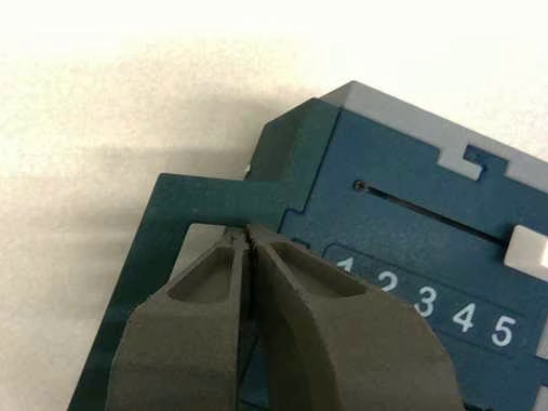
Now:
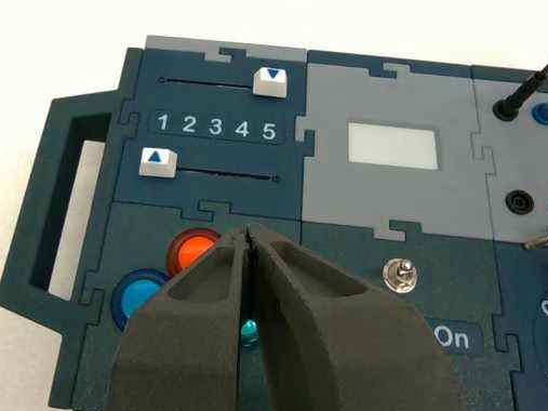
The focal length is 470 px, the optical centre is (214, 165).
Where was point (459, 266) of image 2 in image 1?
out of view
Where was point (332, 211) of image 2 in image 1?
out of view
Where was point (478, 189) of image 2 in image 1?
out of view
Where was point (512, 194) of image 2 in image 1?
out of view
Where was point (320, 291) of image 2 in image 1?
on the gripper
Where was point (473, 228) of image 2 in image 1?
out of view
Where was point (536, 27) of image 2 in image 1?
out of view
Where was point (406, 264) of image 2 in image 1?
out of view
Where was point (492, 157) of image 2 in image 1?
out of view
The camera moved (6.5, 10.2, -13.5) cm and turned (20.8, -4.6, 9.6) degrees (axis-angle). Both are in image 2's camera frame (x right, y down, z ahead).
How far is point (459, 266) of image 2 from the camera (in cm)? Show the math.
Same point in image 1: out of view, so can't triangulate
Estimated depth ≈ 23.5 cm
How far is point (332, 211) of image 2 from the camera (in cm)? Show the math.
Same point in image 1: out of view, so can't triangulate
Estimated depth ≈ 24.8 cm
